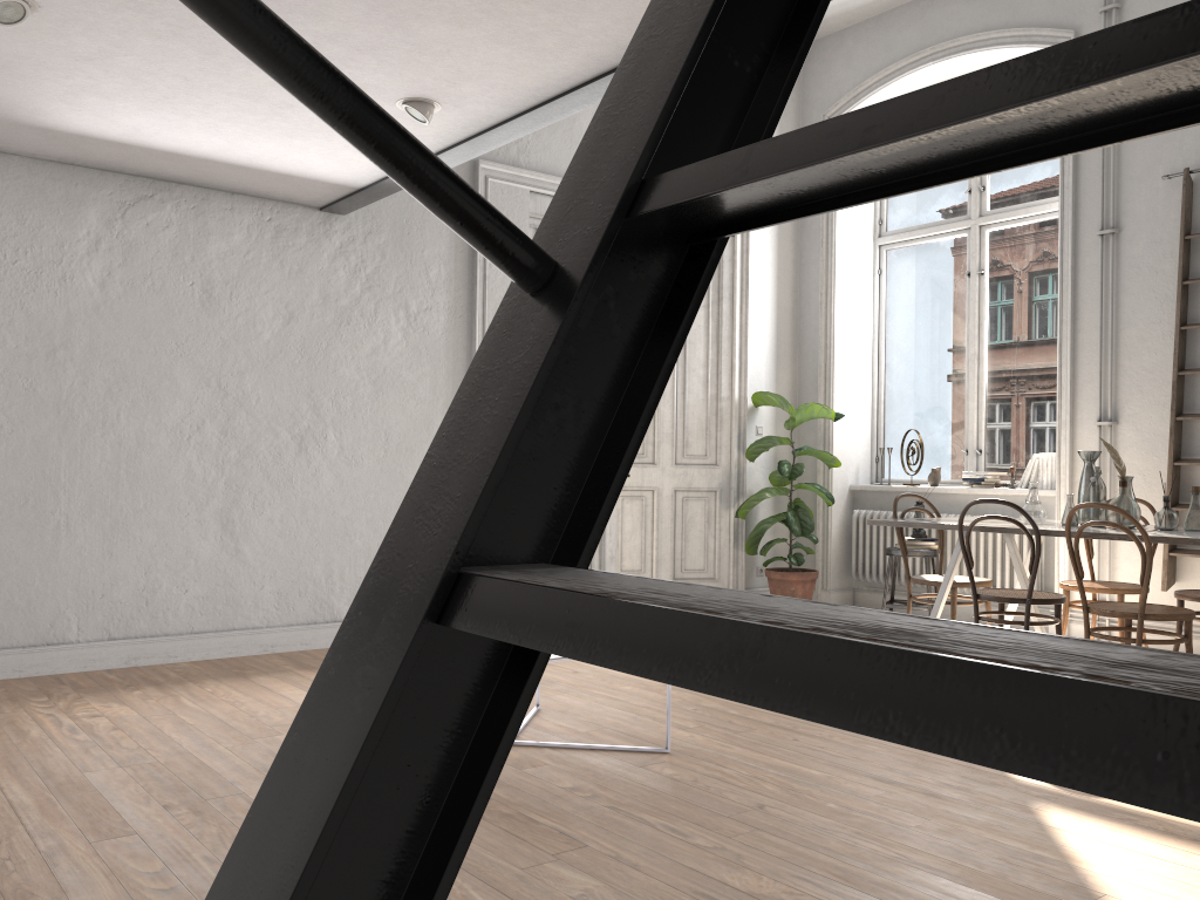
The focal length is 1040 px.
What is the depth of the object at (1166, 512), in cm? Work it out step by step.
Opposite edges: (1160, 471), (1158, 529)
Real size: about 27.7 cm
Size in the image = sqrt((1160 - 1158)^2 + (529 - 471)^2) = 58 px
Depth = focal length * real size / size in the image = 1040 * 27.7 / 58 = 496.7 cm
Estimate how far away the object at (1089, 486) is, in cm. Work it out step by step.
Opposite edges: (1089, 450), (1089, 520)
Real size: about 36.1 cm
Size in the image = 520 - 450 = 70 px
Depth = focal length * real size / size in the image = 1040 * 36.1 / 70 = 536.3 cm
